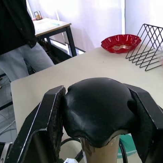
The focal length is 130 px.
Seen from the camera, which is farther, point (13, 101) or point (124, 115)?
point (13, 101)

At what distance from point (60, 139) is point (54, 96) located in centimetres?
2.7

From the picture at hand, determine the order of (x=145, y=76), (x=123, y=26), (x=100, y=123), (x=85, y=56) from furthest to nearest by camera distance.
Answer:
(x=123, y=26) > (x=85, y=56) > (x=145, y=76) > (x=100, y=123)

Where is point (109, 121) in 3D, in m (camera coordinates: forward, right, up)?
(0.062, 0.013, -0.019)

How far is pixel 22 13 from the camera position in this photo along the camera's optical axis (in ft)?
2.910

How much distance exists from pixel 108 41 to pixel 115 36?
0.232 ft

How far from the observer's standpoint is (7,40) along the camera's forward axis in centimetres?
90.7

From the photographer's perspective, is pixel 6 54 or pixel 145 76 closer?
pixel 145 76

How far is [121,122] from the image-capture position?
0.205 feet

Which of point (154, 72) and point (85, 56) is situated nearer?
point (154, 72)

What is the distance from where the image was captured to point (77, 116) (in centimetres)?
6.5

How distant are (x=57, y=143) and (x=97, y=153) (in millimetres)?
31

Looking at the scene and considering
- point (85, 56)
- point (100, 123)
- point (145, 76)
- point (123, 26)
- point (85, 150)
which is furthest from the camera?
point (123, 26)

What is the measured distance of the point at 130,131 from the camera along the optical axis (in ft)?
0.220

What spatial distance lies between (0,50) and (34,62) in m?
0.262

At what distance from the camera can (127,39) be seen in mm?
857

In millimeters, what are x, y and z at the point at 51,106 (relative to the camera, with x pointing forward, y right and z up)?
(69, -16, -13)

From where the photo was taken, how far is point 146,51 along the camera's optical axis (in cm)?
70.4

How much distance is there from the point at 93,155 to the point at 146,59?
2.137 ft

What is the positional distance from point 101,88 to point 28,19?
1033 mm

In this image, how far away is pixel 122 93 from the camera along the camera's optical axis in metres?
0.073

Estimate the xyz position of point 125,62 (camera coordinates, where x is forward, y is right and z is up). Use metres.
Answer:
(0.656, 0.216, 0.094)

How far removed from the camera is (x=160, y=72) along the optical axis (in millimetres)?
542
